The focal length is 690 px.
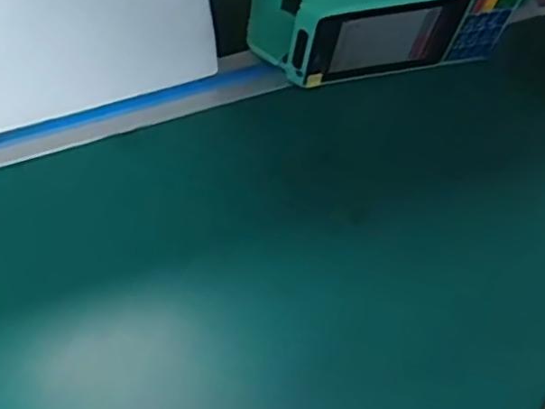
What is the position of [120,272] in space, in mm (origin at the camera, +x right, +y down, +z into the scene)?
(-96, 43, 432)

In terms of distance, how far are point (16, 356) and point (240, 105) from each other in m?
0.210

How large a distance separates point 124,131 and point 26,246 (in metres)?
0.097

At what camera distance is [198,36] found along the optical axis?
18.09 inches

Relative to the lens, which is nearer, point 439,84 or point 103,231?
point 103,231

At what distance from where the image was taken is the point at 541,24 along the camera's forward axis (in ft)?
1.564

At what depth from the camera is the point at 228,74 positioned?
0.471m

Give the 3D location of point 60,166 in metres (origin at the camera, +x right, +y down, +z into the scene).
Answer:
(-0.136, -0.024, 0.432)

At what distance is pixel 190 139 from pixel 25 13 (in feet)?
0.443

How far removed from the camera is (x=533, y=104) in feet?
1.526

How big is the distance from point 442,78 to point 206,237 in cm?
19.6

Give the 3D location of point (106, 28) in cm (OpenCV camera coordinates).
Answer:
(-11.1, -11.8, 44.8)

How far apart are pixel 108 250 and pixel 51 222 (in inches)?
1.55

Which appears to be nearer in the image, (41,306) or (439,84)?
(41,306)

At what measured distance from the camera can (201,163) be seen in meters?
0.453

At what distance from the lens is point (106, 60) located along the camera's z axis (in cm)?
46.0

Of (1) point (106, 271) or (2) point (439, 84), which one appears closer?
(1) point (106, 271)

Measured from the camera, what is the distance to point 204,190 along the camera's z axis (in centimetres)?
45.1

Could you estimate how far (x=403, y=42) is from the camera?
445mm

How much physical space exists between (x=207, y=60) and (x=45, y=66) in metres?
0.110

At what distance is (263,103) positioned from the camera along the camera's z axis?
18.17 inches
